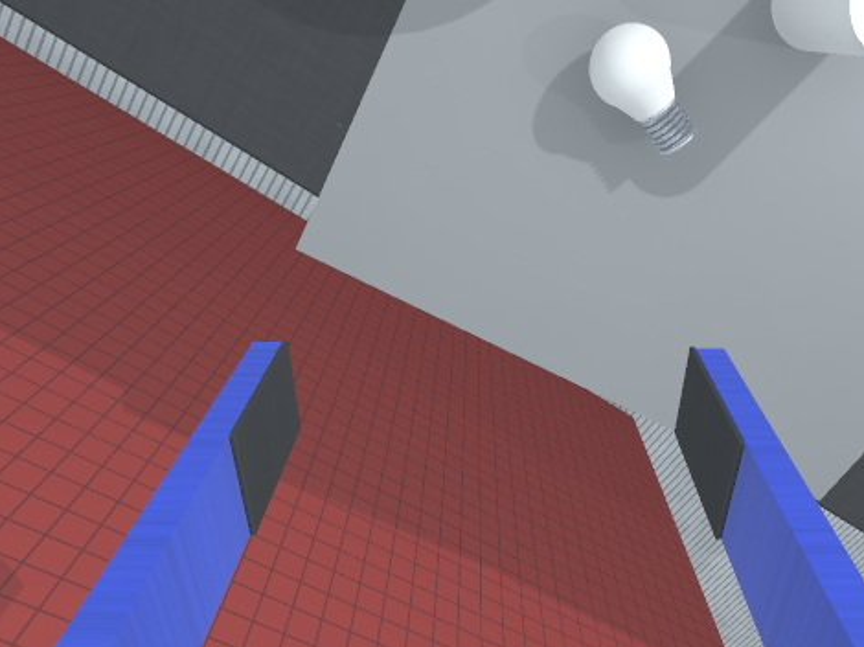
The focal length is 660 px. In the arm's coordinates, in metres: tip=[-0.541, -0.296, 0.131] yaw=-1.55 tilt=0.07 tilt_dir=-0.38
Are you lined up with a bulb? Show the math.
Bulb: pixel (640, 83)
Where the gripper would land: (481, 196)
Gap right in the picture: about 0.058 m
Gap up in the picture: about 0.050 m
Picture right, in the arm's axes = (cos(yaw), sin(yaw)) = (cos(-1.55), sin(-1.55)) = (0.021, -1.000)
Picture up, in the arm's axes = (-sin(yaw), cos(yaw)) = (1.000, 0.021)
Move = gap right * picture right + gap up * picture up = 0.058 * (0.021, -1.000) + 0.050 * (1.000, 0.021) = (0.051, -0.057) m
New position = tip + move = (-0.541, -0.296) + (0.051, -0.057) = (-0.490, -0.353) m
Length of the move = sqrt(0.051^2 + (-0.057)^2) = 0.076 m
Lined up (within 0.02 m)? 0.076 >= 0.02, so no
